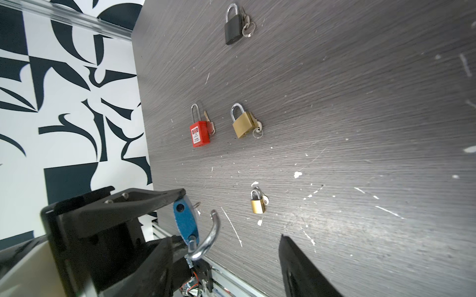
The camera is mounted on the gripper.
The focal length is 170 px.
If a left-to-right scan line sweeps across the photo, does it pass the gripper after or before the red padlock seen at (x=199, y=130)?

After.

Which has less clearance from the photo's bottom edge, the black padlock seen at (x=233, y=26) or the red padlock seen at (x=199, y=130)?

The red padlock.

